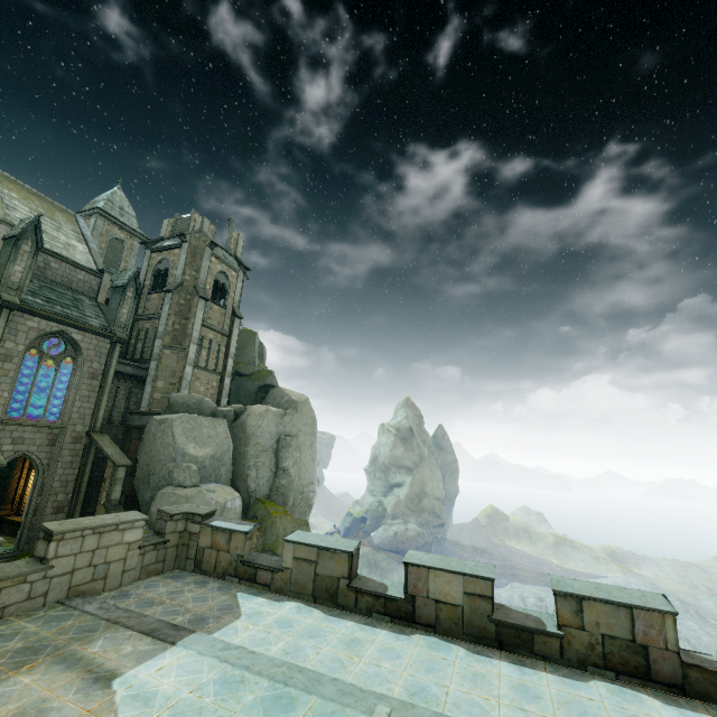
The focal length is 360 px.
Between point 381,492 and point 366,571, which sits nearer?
point 366,571

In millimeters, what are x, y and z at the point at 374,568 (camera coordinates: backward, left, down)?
(-55875, -2532, 32739)

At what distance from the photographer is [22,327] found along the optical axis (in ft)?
63.6

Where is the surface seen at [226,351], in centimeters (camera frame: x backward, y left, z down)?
(-3066, 1126, -62)

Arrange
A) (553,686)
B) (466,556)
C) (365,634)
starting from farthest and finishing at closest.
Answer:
(466,556) → (365,634) → (553,686)

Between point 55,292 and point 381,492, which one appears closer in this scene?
point 55,292

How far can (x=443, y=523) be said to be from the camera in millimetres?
66250

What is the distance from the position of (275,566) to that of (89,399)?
18623mm

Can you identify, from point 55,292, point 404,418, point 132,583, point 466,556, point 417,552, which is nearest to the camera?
point 417,552

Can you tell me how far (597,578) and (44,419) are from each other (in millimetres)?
79162

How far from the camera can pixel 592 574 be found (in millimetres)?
64938

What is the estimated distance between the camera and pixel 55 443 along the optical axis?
20.9 m

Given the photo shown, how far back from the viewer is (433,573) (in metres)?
9.41

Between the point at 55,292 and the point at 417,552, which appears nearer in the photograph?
the point at 417,552

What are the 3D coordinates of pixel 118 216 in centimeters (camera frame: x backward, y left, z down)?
(-3800, 2547, -1502)

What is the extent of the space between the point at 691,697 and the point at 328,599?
26.6 feet

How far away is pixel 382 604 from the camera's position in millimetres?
9648

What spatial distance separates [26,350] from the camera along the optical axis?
19.8 metres

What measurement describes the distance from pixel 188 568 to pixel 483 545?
72243mm

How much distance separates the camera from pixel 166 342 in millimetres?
26375

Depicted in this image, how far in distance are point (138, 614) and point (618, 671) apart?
35.8 feet

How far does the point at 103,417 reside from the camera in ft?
77.1

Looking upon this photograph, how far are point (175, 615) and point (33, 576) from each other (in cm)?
342
